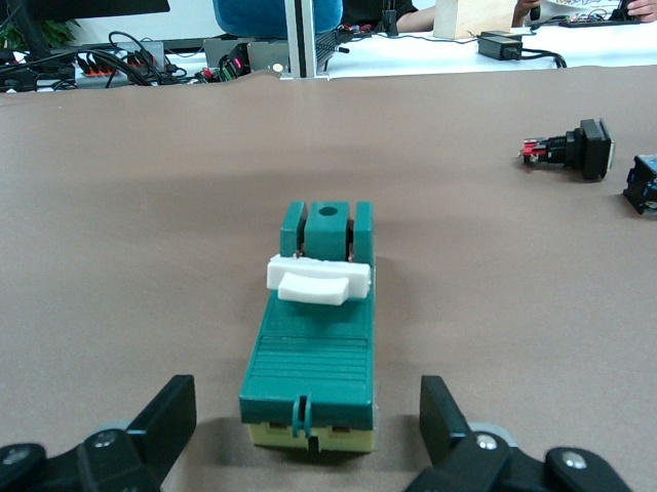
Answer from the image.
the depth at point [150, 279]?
The distance between the camera and point [150, 279] comes out to 8.9 in.
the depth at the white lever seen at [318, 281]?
The distance between the camera and the white lever seen at [318, 281] comes out to 6.1 in.
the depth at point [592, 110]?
The distance between the camera and point [592, 110] comes out to 17.6 in.
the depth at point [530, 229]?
The distance between the camera and point [530, 229] comes out to 9.9 in.
